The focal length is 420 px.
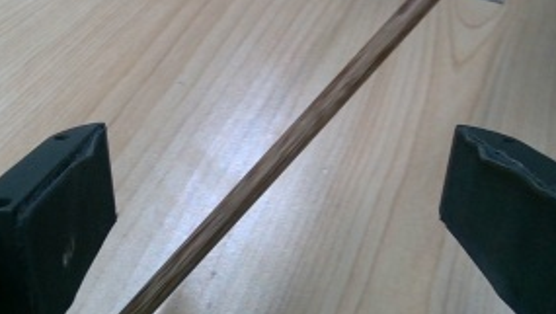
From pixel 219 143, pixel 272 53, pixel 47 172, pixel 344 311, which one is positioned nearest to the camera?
pixel 47 172

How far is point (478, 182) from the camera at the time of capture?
92 millimetres

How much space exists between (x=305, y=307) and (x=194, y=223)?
0.05 meters

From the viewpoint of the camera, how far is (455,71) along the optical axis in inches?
7.45

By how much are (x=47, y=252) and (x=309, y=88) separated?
0.428ft

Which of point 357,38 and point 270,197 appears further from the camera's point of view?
point 357,38

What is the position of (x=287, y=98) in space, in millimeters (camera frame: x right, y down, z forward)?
(4, -24, 177)

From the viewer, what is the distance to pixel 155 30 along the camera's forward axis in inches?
7.75

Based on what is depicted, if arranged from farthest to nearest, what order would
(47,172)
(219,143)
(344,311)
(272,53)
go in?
(272,53) > (219,143) > (344,311) > (47,172)

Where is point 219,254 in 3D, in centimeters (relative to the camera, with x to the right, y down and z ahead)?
(-2.0, 3.2, 14.0)

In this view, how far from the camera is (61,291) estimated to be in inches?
2.99

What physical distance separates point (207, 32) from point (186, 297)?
0.401 feet

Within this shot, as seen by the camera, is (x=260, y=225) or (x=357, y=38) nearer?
(x=260, y=225)

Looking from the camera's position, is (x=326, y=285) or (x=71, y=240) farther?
(x=326, y=285)

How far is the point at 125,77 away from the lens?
180 mm

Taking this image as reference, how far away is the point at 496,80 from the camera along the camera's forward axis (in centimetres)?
18.7

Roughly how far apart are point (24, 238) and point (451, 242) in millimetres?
129

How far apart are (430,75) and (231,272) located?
12.0 cm

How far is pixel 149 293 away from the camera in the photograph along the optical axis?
10.0cm

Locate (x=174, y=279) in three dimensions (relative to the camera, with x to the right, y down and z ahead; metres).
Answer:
(-0.025, 0.030, 0.100)

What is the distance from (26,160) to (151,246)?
0.07m

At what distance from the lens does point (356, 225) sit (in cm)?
14.8

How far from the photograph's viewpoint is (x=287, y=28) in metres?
0.20
